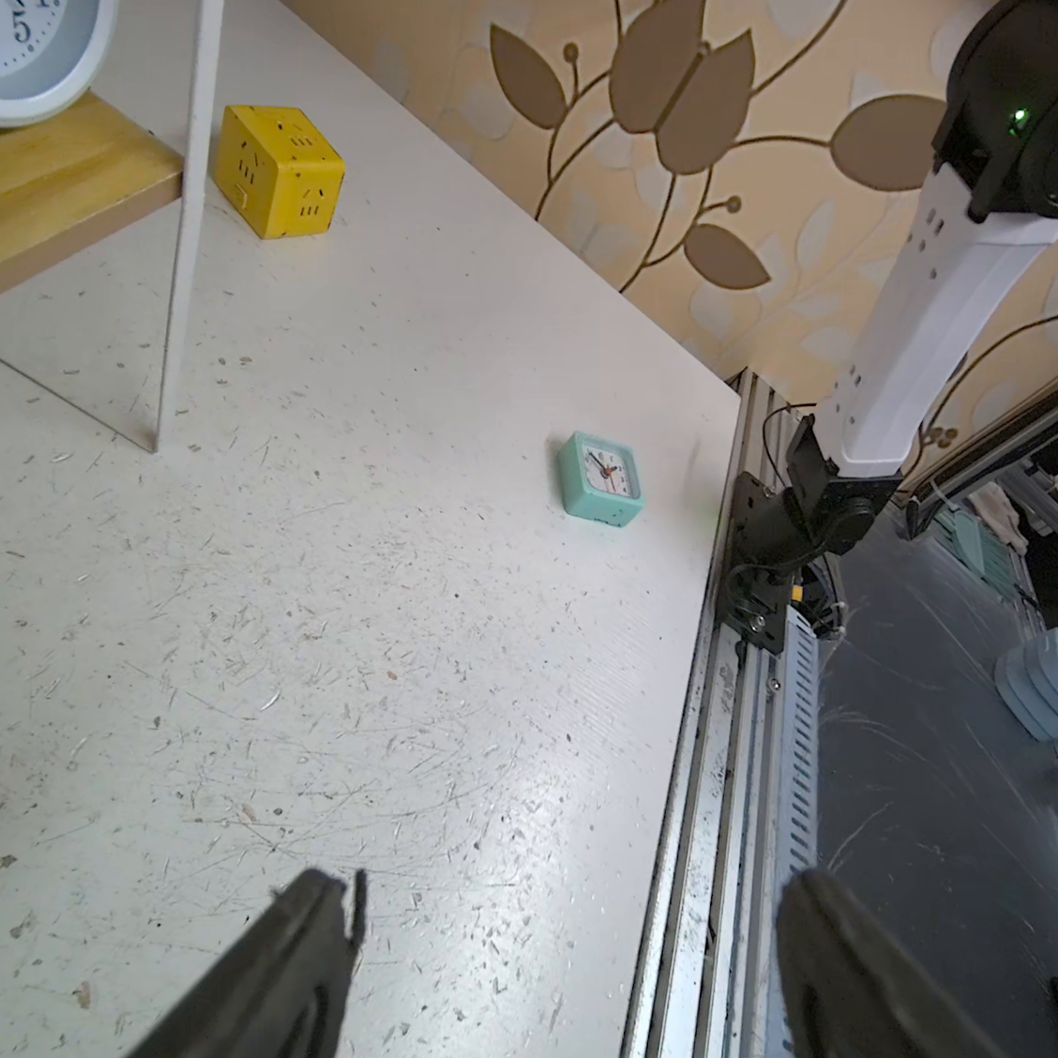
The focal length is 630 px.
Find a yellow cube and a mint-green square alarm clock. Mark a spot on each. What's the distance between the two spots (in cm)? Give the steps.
Yellow cube: at (279, 169), depth ≈ 42.5 cm
Mint-green square alarm clock: at (598, 474), depth ≈ 49.1 cm
Offset in the image plane ≈ 28.8 cm
Depth offset = 49.1 - 42.5 = 6.6 cm
Distance = sqrt(offset in the image plane^2 + depth offset^2) = sqrt(28.8^2 + 6.6^2) = 29.5 cm
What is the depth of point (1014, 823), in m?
0.60
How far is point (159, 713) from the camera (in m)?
0.28
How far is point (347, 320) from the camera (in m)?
0.47
